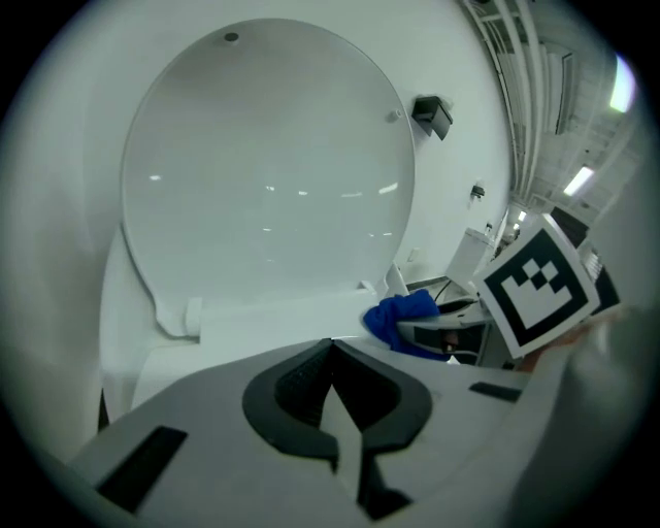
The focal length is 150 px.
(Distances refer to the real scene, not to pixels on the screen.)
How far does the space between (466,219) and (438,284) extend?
2.542 feet

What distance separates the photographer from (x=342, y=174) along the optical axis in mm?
189

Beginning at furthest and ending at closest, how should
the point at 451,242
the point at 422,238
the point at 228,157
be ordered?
1. the point at 451,242
2. the point at 422,238
3. the point at 228,157

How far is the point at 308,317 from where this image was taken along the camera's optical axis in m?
0.182

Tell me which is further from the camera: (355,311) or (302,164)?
(355,311)

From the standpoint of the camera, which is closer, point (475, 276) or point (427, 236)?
point (475, 276)

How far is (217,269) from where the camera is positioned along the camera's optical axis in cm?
14.0

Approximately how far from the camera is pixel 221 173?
116mm

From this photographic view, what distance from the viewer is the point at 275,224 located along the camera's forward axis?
0.165 m

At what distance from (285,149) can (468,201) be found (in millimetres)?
1752

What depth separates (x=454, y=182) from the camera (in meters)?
0.859

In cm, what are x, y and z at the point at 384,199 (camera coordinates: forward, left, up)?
(22.7, -8.4, 9.9)

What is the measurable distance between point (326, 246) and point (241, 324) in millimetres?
138

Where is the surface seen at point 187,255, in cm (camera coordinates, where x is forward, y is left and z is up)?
(11.7, 13.6, 0.7)

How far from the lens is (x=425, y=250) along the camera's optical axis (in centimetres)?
108.9

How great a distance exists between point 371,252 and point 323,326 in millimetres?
139

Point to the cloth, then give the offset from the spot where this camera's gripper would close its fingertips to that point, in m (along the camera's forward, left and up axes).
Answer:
(400,316), offset (0.065, -0.077, -0.012)

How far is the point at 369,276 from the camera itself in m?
0.262
